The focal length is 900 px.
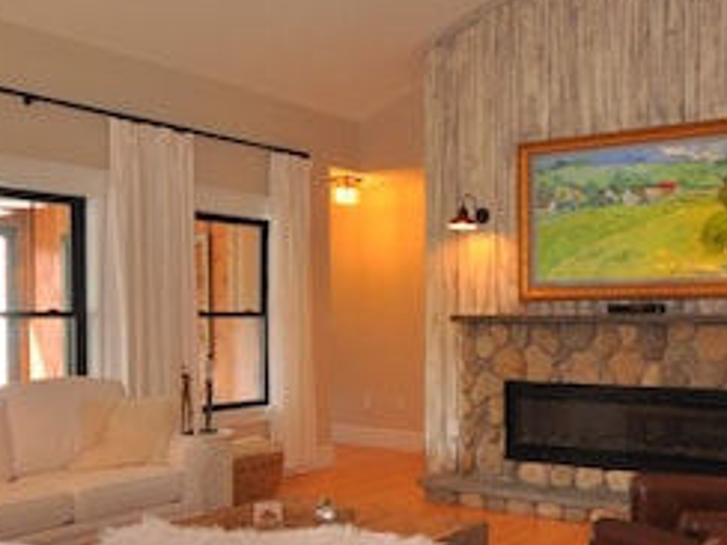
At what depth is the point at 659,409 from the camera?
5.26 m

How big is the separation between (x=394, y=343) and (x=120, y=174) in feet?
10.6

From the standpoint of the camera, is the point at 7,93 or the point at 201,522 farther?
the point at 7,93

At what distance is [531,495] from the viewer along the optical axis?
539cm

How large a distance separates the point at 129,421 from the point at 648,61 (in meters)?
3.64

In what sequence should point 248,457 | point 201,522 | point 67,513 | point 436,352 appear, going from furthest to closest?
point 436,352, point 248,457, point 67,513, point 201,522

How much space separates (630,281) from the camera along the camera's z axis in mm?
5394

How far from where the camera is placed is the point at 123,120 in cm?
598

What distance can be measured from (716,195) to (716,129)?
377 millimetres

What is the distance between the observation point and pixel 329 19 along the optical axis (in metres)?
6.09

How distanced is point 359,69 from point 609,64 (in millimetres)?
2025

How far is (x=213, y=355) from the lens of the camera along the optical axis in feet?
22.5

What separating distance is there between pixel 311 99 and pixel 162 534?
5.95m

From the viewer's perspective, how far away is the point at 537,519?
5.29 m

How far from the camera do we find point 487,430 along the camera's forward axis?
596 cm

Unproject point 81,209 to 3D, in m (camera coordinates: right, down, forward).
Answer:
(-1.72, -0.38, 5.98)

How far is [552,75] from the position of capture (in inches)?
231

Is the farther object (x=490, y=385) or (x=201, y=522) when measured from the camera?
(x=490, y=385)

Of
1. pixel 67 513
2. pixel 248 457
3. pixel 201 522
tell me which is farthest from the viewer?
pixel 248 457

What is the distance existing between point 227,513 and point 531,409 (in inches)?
111

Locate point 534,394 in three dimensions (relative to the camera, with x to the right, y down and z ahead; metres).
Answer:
(1.14, 0.80, 5.79)

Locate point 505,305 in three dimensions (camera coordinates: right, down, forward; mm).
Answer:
(978, 226, 6027)

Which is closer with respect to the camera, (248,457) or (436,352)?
(248,457)
